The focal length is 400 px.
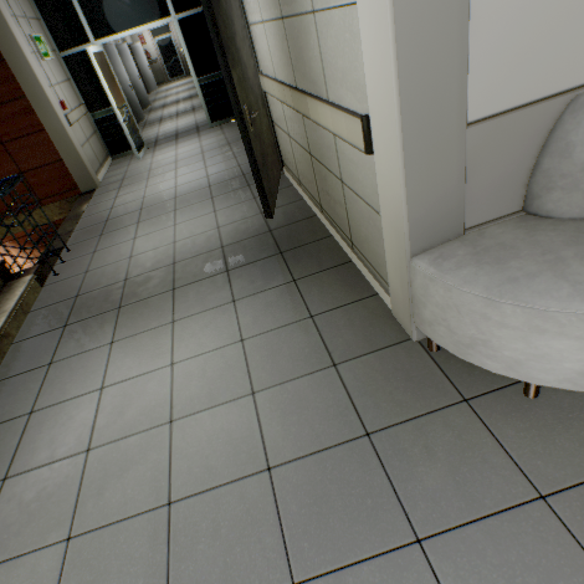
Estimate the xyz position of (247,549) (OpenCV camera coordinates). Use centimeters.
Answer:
(-18, 106, 159)

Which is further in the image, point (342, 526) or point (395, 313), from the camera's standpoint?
point (395, 313)

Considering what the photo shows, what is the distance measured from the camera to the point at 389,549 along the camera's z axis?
4.85 ft

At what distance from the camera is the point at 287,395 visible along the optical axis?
220cm

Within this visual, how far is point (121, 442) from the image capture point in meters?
2.20

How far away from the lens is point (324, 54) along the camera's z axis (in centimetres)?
231

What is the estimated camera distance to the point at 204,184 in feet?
18.7

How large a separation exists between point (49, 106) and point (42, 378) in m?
5.34

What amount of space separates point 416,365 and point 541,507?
83cm

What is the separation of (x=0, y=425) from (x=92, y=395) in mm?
648

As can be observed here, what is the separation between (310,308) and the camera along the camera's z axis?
2796 millimetres

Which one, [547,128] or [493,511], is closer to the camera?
[493,511]

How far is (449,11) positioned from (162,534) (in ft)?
7.83

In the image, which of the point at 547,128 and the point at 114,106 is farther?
the point at 114,106

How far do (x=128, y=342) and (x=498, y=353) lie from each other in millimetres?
2486

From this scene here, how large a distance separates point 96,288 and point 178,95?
47.3 ft

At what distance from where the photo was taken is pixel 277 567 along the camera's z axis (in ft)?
4.96

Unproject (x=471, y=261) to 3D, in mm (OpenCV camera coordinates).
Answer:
(781, -128, 1772)

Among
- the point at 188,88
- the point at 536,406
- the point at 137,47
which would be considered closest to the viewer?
the point at 536,406

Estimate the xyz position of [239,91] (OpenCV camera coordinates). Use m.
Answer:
(-0.47, -1.74, 3.53)

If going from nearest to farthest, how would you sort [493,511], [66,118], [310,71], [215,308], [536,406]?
[493,511] < [536,406] < [310,71] < [215,308] < [66,118]

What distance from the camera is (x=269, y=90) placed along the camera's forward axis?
411cm

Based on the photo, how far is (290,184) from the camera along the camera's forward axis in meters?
4.86
